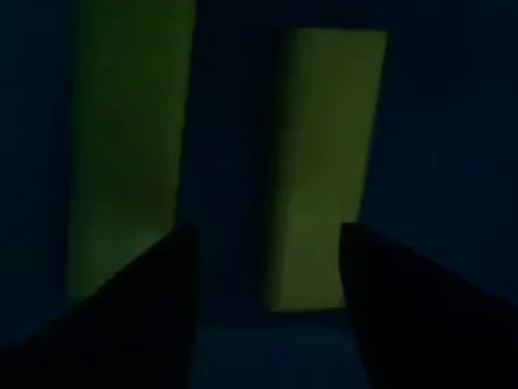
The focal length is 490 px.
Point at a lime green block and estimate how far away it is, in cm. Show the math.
Position in the image: (134, 37)
Edges: (72, 140), (180, 149)
Apparent size = sqrt((180 - 72)^2 + (149 - 140)^2) = 108 px
Physical size ≈ 2.3 cm
Distance from the camera = focal length * physical size / apparent size = 490 * 2.3 / 108 = 10.4 cm
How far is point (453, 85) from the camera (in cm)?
14.3
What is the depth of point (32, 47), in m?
0.114
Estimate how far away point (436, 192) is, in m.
0.153
